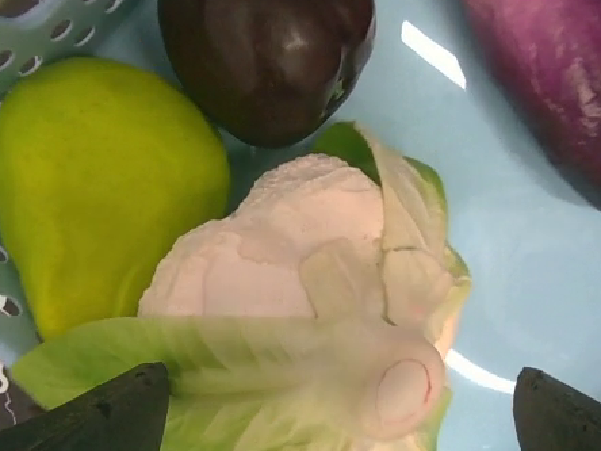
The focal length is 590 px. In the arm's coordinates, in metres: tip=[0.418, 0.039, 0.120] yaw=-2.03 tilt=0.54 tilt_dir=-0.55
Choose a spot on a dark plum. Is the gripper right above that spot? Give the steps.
Dark plum: pixel (264, 41)
Where the gripper would land: (338, 372)
Gap right in the picture ≈ -0.018 m
Gap up in the picture ≈ 0.082 m
Picture right, in the arm's axes = (cos(yaw), sin(yaw)) = (cos(-2.03), sin(-2.03)) = (-0.443, -0.896)
Picture up, in the arm's axes = (-sin(yaw), cos(yaw)) = (0.896, -0.443)
Move = gap right · picture right + gap up · picture up = -0.018 · (-0.443, -0.896) + 0.082 · (0.896, -0.443) = (0.081, -0.020) m
Goal = tip + move = (0.418, 0.039) + (0.081, -0.020) = (0.499, 0.019) m
Length of the move = √(0.081² + (-0.020)²) = 0.083 m
Lined up (within 0.02 m)? 0.083 ≥ 0.02, so no
